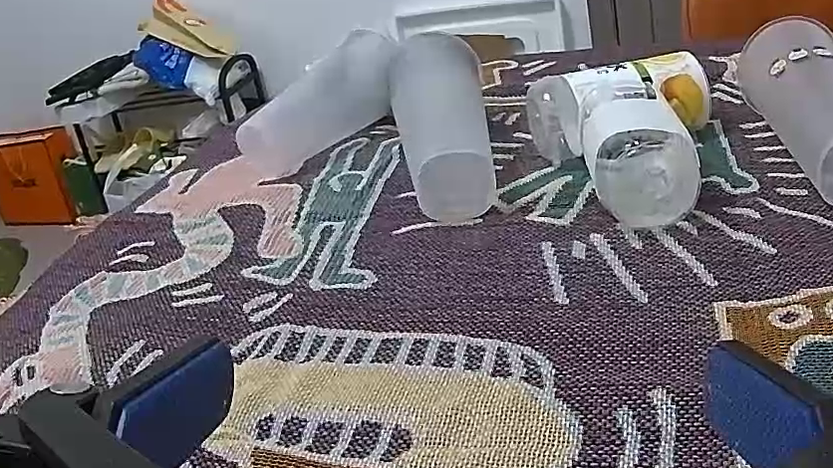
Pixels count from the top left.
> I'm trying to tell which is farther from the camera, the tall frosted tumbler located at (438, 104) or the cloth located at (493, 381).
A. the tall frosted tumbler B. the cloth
A.
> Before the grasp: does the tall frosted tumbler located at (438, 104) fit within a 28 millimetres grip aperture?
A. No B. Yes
A.
